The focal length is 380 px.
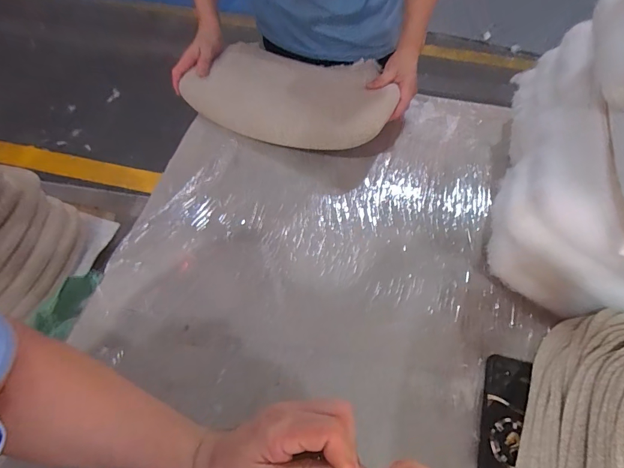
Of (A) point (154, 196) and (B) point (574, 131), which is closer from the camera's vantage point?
(B) point (574, 131)

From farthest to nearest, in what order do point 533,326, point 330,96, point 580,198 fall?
1. point 330,96
2. point 533,326
3. point 580,198

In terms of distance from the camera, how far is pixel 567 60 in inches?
21.74

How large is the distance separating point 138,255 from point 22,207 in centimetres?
82.3

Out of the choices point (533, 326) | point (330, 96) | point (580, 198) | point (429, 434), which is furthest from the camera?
point (330, 96)

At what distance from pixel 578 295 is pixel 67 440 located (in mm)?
601

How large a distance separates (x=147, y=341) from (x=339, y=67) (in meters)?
0.633

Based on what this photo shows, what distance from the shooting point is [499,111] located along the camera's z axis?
797 mm

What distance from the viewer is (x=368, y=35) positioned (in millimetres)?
820

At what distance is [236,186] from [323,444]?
1.716ft

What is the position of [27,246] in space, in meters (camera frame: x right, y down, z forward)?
(-0.820, 0.038, 1.186)

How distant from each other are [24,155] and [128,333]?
1612 millimetres

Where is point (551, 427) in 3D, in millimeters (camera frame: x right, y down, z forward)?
(273, 220, 404)

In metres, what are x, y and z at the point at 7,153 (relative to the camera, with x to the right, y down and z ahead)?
(-1.284, -0.344, 1.740)

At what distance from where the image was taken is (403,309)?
57.9cm

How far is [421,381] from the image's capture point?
51.8 centimetres

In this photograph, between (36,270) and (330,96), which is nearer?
(330,96)

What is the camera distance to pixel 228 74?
0.800 m

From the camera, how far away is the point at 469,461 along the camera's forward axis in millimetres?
468

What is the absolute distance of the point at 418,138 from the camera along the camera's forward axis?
0.773 metres

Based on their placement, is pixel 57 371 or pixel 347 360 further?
pixel 347 360

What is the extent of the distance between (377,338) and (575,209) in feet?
1.036

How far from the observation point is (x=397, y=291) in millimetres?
595
